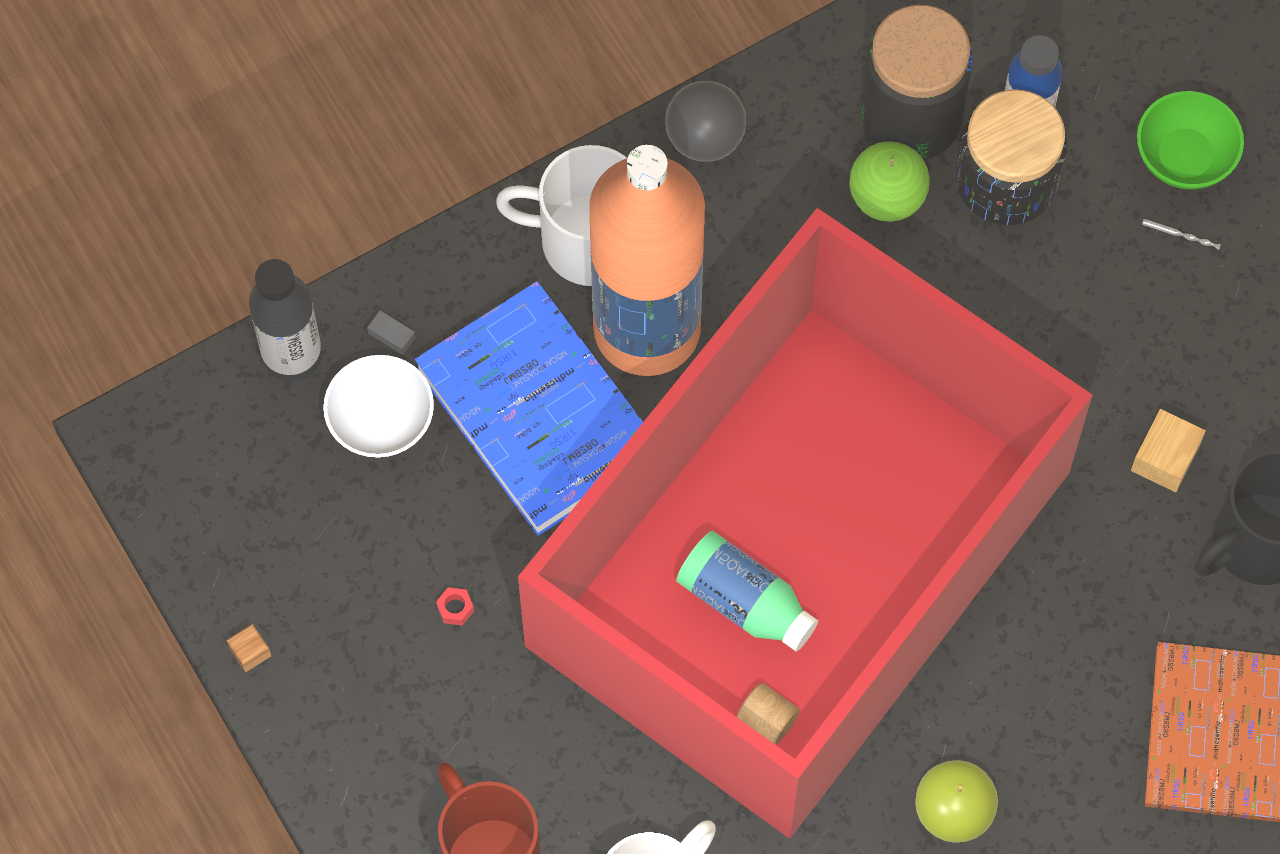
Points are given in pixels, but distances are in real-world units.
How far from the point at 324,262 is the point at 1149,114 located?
3.645 ft

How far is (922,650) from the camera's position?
290.4cm

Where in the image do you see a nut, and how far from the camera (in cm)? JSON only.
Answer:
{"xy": [455, 595], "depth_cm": 296.8}

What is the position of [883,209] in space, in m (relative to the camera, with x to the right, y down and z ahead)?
(0.199, -0.177, 3.055)

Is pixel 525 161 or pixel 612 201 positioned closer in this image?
pixel 612 201

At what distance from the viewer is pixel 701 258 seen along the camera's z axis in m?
2.904

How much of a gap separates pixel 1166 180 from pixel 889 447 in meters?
0.323

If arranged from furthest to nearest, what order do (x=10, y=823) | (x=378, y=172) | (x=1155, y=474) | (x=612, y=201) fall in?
(x=378, y=172) > (x=10, y=823) > (x=1155, y=474) > (x=612, y=201)

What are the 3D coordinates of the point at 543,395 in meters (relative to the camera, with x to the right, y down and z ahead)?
(-0.078, -0.025, 3.017)

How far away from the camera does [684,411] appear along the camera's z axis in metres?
2.895

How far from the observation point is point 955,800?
2857mm

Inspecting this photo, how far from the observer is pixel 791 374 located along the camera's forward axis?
119.82 inches

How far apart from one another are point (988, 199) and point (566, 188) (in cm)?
34.5

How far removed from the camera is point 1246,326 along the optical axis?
3061 mm

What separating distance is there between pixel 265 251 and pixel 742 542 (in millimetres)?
1078

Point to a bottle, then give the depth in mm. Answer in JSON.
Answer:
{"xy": [284, 322], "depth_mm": 2937}

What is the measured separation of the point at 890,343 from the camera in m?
3.011

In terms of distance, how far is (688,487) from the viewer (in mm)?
3008

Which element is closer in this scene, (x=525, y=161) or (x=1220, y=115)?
(x=1220, y=115)
